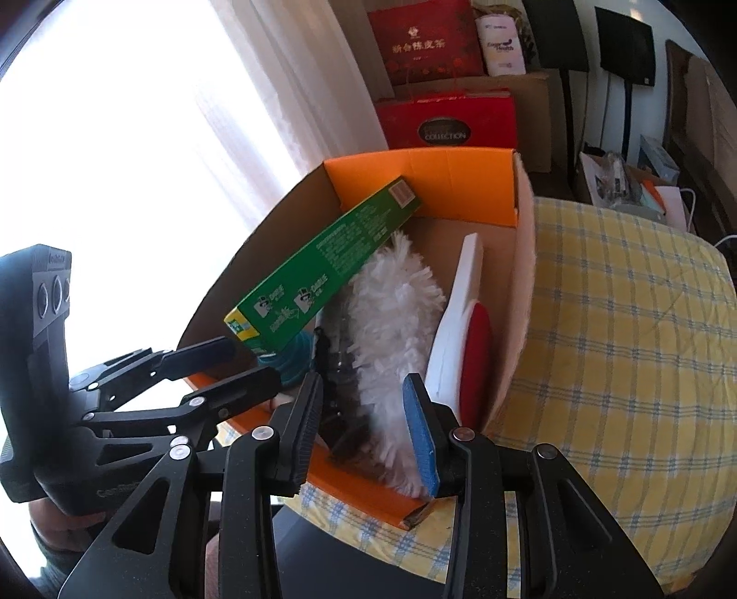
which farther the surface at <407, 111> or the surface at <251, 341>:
the surface at <407, 111>
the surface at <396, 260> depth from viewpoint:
214 mm
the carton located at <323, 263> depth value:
208 mm
